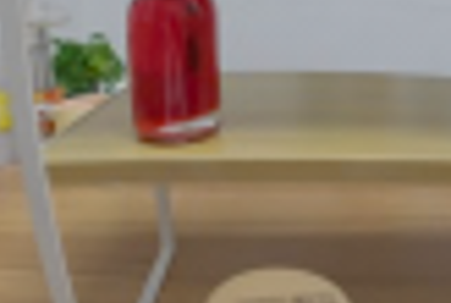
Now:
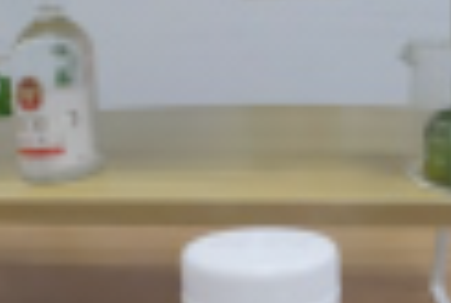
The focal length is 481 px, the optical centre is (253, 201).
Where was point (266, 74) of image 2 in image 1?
[321, 44]
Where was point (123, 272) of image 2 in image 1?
[372, 240]
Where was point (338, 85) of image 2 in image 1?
[390, 57]
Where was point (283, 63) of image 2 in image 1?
[337, 34]
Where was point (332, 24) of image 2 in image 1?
out of view
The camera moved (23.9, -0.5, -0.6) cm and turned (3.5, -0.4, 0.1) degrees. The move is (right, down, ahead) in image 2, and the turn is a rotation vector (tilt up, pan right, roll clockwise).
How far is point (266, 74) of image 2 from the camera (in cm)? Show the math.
In image 1: (321, 44)
Lens distortion: too large to triangulate
Estimated depth ≈ 196.1 cm
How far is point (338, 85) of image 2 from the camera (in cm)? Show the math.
In image 1: (390, 57)
Lens distortion: too large to triangulate
Estimated depth ≈ 195.6 cm
